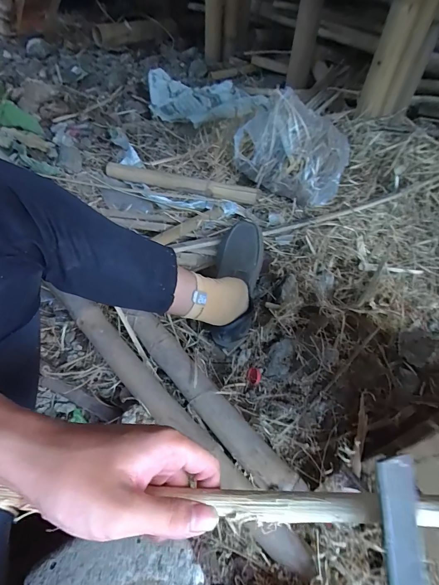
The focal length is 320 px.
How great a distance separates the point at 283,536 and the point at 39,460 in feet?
1.245

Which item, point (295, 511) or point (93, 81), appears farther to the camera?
point (93, 81)

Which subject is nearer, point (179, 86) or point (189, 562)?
point (189, 562)

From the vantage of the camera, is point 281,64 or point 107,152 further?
point 281,64

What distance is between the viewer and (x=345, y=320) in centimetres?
69.0

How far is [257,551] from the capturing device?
42.8cm

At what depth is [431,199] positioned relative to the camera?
2.928 feet

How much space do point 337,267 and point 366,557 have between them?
1.814ft

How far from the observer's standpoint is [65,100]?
1.214m

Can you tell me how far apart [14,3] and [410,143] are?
68.15 inches

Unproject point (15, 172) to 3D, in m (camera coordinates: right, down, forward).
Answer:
(-0.234, -0.138, 0.365)

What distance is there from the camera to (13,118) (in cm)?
92.4

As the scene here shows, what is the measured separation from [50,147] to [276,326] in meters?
0.821

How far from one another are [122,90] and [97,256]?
46.29 inches

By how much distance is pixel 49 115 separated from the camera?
1142 millimetres

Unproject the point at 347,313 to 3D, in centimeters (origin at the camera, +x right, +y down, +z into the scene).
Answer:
(28.2, 4.7, 69.8)

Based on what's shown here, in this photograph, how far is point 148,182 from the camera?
3.034ft

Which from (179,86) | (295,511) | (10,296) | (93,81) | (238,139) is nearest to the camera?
(295,511)

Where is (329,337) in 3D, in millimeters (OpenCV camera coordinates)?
(226, 92, 655)

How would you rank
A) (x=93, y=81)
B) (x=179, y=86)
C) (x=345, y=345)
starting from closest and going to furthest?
(x=345, y=345)
(x=179, y=86)
(x=93, y=81)

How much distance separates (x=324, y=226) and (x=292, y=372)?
363 millimetres

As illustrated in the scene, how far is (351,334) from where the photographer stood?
673mm

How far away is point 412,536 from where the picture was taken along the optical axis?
0.194 m
